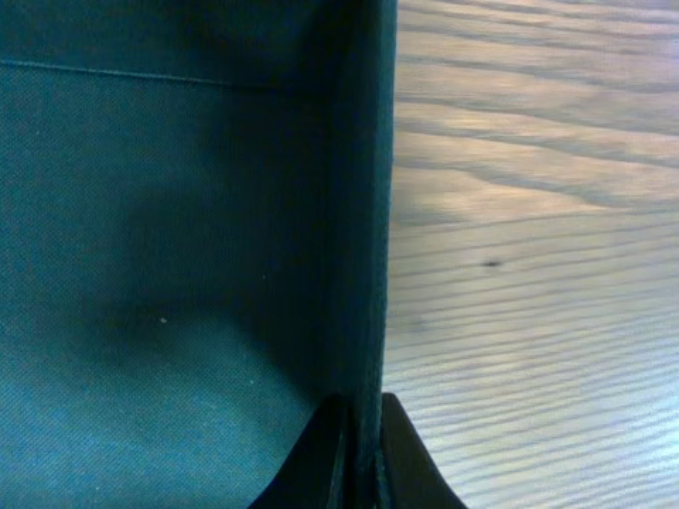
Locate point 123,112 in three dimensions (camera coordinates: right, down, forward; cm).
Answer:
(-6.7, -4.4, 14.5)

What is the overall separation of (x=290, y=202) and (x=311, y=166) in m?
0.014

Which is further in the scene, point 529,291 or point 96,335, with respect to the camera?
point 529,291

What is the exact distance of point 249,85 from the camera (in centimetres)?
15.1

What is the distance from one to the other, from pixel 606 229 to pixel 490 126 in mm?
68

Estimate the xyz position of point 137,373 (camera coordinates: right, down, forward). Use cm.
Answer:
(-6.3, 3.7, 14.5)

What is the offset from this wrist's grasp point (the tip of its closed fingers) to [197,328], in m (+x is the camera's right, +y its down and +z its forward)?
(-0.048, -0.010, 0.052)

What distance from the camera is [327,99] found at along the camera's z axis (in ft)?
0.502

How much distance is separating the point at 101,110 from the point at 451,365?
146mm

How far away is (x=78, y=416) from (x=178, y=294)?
47 mm

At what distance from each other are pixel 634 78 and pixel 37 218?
240 mm

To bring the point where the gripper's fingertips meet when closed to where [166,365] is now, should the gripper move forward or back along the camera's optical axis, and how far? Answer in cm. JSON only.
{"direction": "forward", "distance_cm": 5.1}

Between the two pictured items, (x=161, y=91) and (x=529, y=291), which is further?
(x=529, y=291)

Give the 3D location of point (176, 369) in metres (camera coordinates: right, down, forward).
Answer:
(-0.051, 0.036, 0.146)

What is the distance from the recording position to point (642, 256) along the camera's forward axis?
194 mm

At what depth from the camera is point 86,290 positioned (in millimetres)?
144

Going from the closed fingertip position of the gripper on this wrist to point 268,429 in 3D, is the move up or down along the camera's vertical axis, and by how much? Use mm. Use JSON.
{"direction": "down", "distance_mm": 22}

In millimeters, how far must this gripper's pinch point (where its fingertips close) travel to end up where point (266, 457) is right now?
66

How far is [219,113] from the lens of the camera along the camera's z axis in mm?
150

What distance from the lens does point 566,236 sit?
0.606 feet

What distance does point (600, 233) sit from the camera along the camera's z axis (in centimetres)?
18.9

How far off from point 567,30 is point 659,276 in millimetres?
114

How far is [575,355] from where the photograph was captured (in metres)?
0.182

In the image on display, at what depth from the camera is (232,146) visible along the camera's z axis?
0.150m

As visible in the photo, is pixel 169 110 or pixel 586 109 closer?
pixel 169 110
